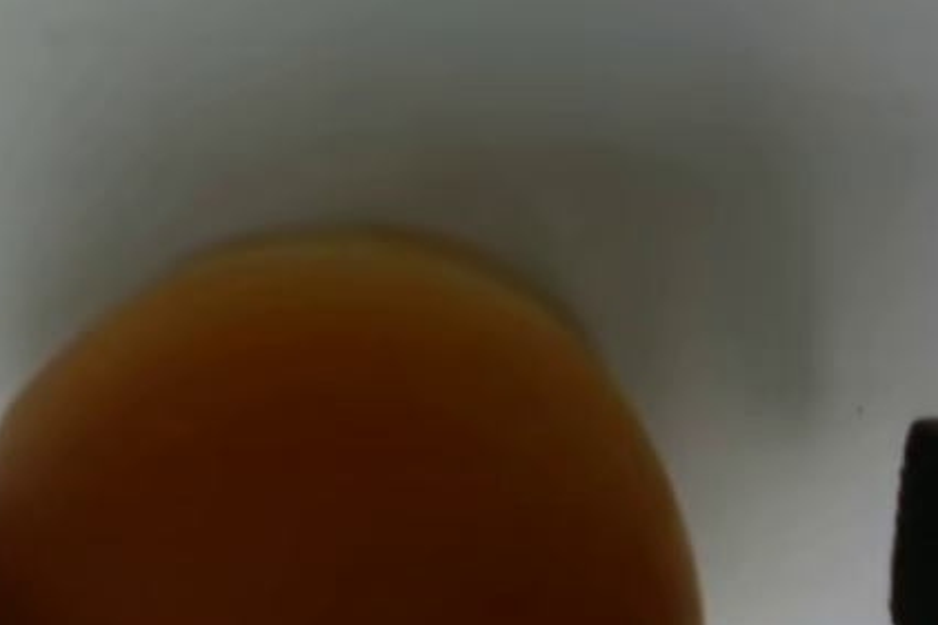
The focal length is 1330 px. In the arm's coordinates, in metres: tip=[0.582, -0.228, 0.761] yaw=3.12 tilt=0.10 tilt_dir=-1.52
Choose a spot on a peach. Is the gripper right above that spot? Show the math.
Peach: pixel (325, 479)
Going straight down, the gripper lands at: (383, 508)
Offset right in the image ≈ -0.005 m
Offset up in the image ≈ 0.007 m
Image right, in the arm's axes = (cos(yaw), sin(yaw)) = (cos(3.12), sin(3.12)) = (-1.000, 0.022)
Image up, in the arm's axes = (-sin(yaw), cos(yaw)) = (-0.022, -1.000)
Move = offset right × image right + offset up × image up = -0.005 × (-1.000, 0.022) + 0.007 × (-0.022, -1.000) = (0.005, -0.007) m
Goal = tip + move = (0.582, -0.228) + (0.005, -0.007) = (0.587, -0.235) m
Length of the move = √(0.005² + (-0.007)²) = 0.009 m
Lined up (within 0.02 m)? 0.009 < 0.02, so yes
